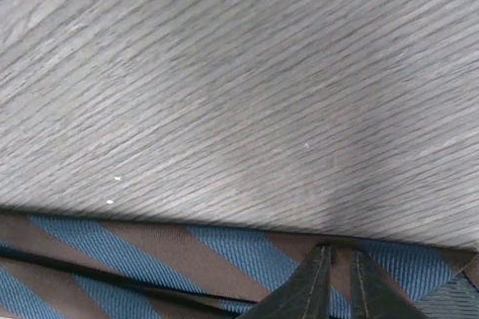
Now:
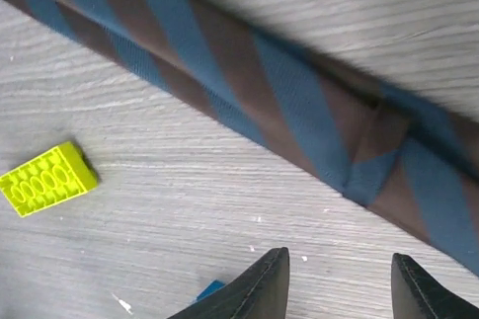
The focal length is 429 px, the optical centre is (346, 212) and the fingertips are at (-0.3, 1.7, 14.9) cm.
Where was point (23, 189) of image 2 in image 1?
out of view
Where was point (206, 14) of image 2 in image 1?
out of view
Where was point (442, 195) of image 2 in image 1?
out of view
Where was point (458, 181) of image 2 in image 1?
out of view
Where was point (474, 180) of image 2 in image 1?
[7, 258]
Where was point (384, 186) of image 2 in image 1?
out of view
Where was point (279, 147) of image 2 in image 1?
out of view
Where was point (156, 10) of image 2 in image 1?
out of view
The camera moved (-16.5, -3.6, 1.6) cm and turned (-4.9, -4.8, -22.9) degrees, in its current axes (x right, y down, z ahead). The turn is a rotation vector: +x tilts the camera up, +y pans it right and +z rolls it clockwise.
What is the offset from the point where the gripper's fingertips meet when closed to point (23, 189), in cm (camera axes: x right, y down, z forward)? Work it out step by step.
In image 1: out of view, so can't triangulate
Estimated depth ≈ 29.5 cm
Right of the camera ≈ -22.5 cm
Down from the camera ≈ -1.7 cm
Offset = (right, down, depth) - fingertips = (-22.5, -1.7, 29.5) - (-0.3, 1.7, 14.9) = (-22.2, -3.4, 14.6) cm
Is that point where the fingertips would close? no
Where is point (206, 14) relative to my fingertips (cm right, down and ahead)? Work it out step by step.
In image 1: out of view, so can't triangulate
Estimated depth ≈ 17.4 cm
Right of the camera = (x - centre x) × depth / focal length = (206 - 346) × 17.4 / 429 = -5.7 cm
Down from the camera = (y - centre y) × depth / focal length = (14 - 212) × 17.4 / 429 = -8.0 cm
Offset = (right, down, depth) - fingertips = (-5.7, -8.0, 17.4) - (-0.3, 1.7, 14.9) = (-5.4, -9.7, 2.5) cm
Is that point where the fingertips would close? no
